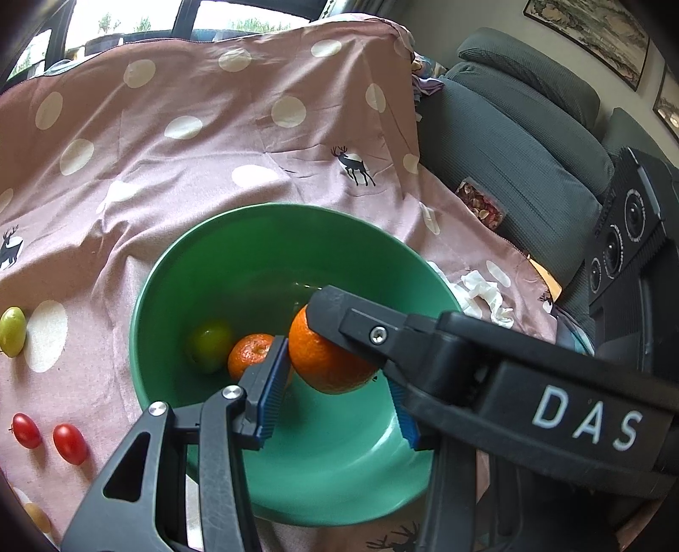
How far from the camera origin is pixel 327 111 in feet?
1.369

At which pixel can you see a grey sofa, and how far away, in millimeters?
(522,161), 479 millimeters

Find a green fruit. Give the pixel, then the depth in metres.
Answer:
(210,344), 0.145 metres

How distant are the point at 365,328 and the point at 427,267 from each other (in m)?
0.128

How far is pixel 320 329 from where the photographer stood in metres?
0.090

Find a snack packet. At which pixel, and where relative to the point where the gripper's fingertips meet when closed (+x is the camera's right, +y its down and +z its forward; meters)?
(482, 204), offset (0.299, -0.189, 0.346)

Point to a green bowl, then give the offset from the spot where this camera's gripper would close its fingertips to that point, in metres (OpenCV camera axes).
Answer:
(238, 272), offset (-0.076, -0.039, 0.054)

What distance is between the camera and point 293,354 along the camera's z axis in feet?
0.340

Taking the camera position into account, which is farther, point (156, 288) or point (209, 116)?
point (209, 116)

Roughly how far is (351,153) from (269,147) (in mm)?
150

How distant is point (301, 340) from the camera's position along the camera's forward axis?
0.102 meters

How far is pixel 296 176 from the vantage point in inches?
14.40

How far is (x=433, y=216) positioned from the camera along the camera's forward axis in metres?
0.460

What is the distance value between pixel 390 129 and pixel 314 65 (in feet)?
0.695

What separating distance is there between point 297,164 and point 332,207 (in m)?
0.125

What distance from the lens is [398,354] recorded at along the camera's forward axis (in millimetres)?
65

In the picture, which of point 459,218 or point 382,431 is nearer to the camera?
point 382,431

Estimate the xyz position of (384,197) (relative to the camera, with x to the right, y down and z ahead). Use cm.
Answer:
(7.7, -14.0, 43.8)

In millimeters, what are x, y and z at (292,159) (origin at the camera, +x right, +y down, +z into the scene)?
(-80, -195, 394)

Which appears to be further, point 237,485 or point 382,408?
point 382,408

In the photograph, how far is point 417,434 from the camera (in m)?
0.066
